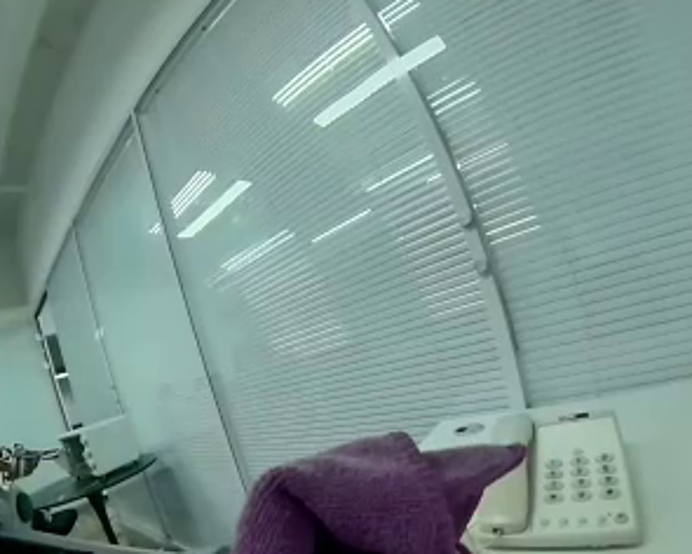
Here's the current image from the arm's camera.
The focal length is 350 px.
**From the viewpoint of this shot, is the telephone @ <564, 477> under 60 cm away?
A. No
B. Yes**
B

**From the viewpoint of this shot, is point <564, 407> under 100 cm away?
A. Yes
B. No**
A

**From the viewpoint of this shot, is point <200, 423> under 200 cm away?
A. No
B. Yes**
B

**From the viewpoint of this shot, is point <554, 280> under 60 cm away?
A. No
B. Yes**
A

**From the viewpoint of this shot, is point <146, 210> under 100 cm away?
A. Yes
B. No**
B

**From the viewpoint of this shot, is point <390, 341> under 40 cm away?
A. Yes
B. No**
B

